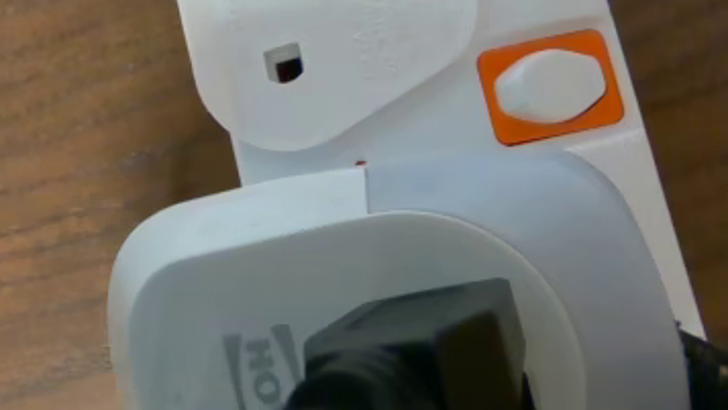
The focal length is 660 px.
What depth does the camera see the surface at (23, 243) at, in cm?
14.4 centimeters

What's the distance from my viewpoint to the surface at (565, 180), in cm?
8.0 centimeters

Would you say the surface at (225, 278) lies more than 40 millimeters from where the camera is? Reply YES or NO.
YES

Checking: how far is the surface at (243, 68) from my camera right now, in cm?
10.8 centimeters

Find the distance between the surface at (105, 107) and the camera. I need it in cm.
14.2 centimeters

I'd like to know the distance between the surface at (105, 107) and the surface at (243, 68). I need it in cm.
5.1 centimeters

